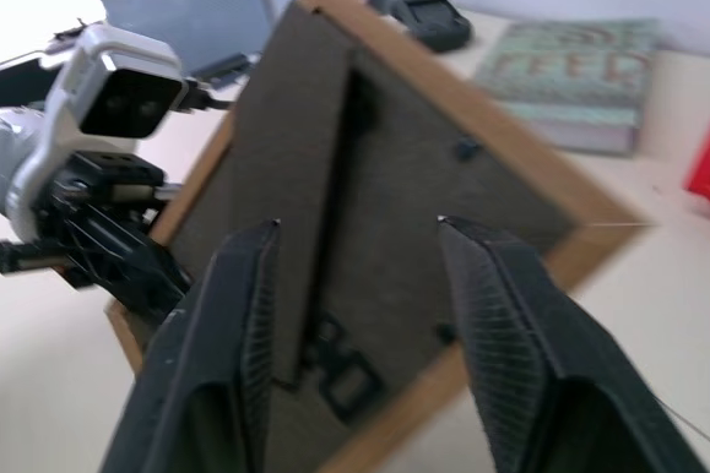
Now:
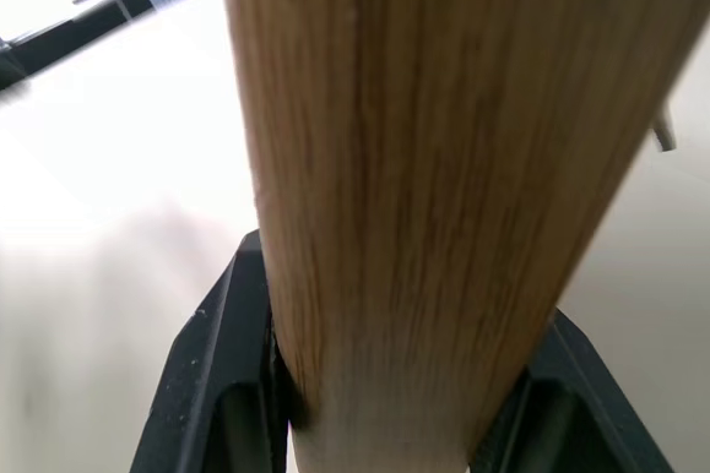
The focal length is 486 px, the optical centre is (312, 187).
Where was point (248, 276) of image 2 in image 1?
on the gripper
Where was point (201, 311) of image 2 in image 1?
on the gripper
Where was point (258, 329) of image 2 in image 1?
on the gripper
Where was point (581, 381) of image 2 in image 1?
on the gripper
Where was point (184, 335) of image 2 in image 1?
on the gripper
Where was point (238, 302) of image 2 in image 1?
on the gripper
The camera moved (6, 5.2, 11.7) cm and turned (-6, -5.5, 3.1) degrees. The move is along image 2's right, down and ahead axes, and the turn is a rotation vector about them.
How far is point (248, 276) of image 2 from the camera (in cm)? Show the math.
In image 1: it moves with the camera, so can't triangulate
Depth by eye: about 6.8 cm
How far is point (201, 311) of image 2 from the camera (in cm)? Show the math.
In image 1: it moves with the camera, so can't triangulate
Depth by eye: about 6.6 cm
